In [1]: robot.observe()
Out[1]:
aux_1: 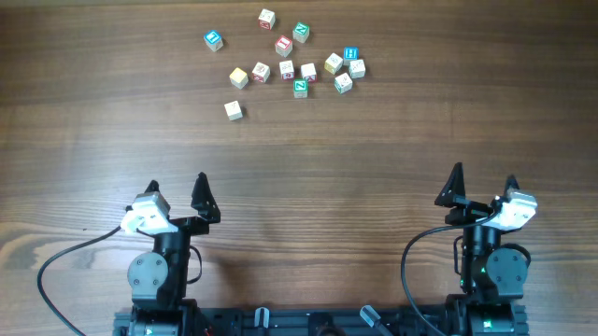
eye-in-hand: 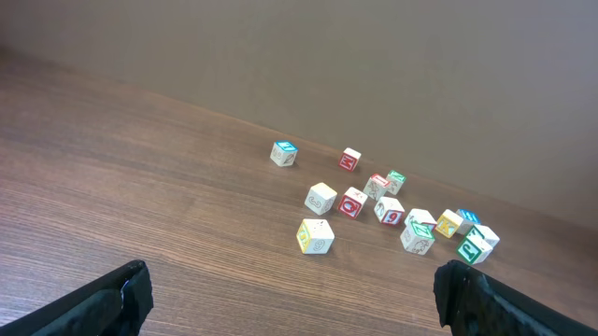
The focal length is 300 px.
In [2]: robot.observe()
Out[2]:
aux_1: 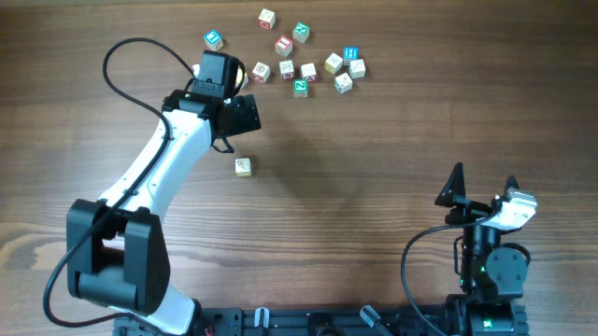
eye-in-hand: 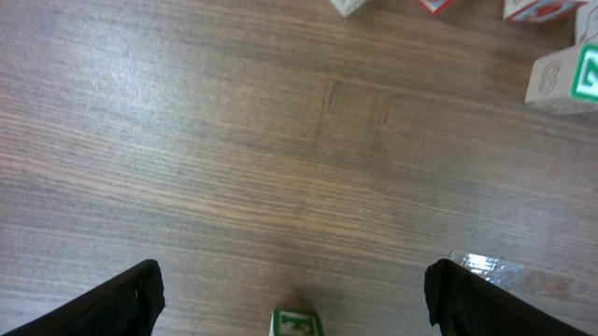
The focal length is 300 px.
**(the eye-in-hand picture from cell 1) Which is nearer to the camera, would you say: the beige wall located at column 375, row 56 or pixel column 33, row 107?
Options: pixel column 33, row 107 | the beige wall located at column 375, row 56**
pixel column 33, row 107

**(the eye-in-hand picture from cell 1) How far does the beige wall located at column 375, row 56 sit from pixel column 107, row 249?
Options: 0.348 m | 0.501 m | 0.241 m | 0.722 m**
0.501 m

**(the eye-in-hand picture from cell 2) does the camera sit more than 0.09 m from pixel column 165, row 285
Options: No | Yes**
Yes

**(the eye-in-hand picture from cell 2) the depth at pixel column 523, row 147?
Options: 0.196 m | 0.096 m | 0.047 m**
0.196 m

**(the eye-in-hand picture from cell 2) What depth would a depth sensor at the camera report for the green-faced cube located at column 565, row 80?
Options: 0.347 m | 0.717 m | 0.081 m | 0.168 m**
0.168 m

